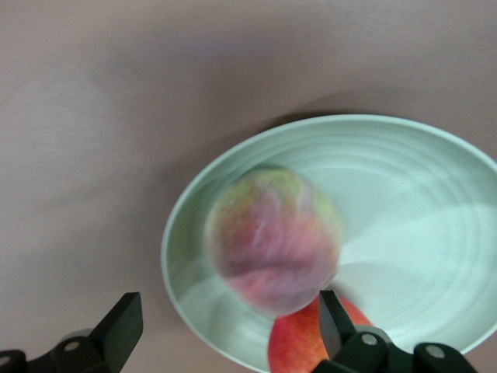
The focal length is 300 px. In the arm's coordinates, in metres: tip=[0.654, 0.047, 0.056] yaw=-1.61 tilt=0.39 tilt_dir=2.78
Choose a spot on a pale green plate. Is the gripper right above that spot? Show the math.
Pale green plate: pixel (413, 190)
Spot straight below the gripper: (232, 288)
Gap right in the image ≈ 0.104 m
Gap up in the image ≈ 0.043 m
Image right, in the arm's axes = (cos(yaw), sin(yaw)) = (cos(-1.61), sin(-1.61)) = (-0.039, -0.999)
Image up, in the arm's axes = (-sin(yaw), cos(yaw)) = (0.999, -0.039)
Move = gap right × image right + gap up × image up = 0.104 × (-0.039, -0.999) + 0.043 × (0.999, -0.039) = (0.039, -0.106) m
Goal = tip + move = (0.654, 0.047) + (0.039, -0.106) = (0.693, -0.059) m
Distance to move = √(0.039² + (-0.106)²) = 0.113 m
Lined up (within 0.02 m)? 0.113 ≥ 0.02, so no
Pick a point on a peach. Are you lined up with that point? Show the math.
Peach: pixel (273, 235)
Spot straight below the gripper: (232, 288)
Gap right in the image ≈ 0.023 m
Gap up in the image ≈ 0.037 m
Image right, in the arm's axes = (cos(yaw), sin(yaw)) = (cos(-1.61), sin(-1.61)) = (-0.039, -0.999)
Image up, in the arm's axes = (-sin(yaw), cos(yaw)) = (0.999, -0.039)
Move = gap right × image right + gap up × image up = 0.023 × (-0.039, -0.999) + 0.037 × (0.999, -0.039) = (0.036, -0.024) m
Goal = tip + move = (0.654, 0.047) + (0.036, -0.024) = (0.690, 0.023) m
Distance to move = √(0.036² + (-0.024)²) = 0.043 m
Lined up (within 0.02 m)? 0.043 ≥ 0.02, so no
